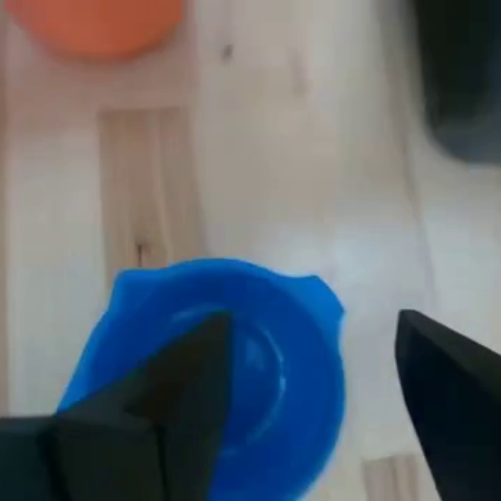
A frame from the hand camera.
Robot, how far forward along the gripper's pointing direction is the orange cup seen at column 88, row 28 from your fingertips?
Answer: 9.0 cm
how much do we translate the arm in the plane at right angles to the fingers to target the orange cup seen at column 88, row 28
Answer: 8.0 cm to the left, 7.6 cm up
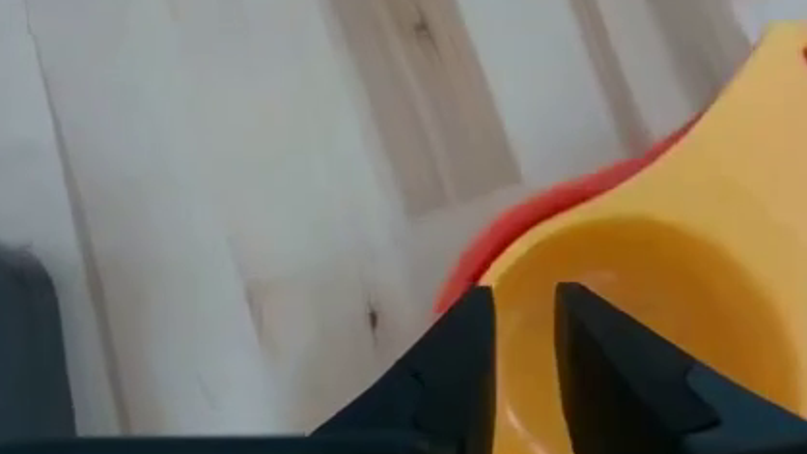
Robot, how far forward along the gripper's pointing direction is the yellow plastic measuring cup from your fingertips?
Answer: 1.8 cm
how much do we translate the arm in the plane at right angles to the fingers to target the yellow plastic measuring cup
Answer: 3.6 cm to the right, 0.5 cm up
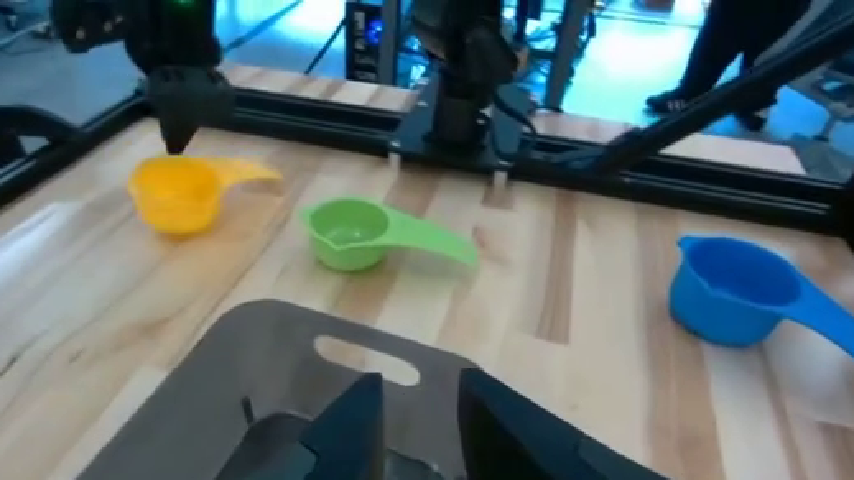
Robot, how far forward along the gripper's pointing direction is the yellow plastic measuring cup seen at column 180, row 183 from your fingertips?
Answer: 38.5 cm
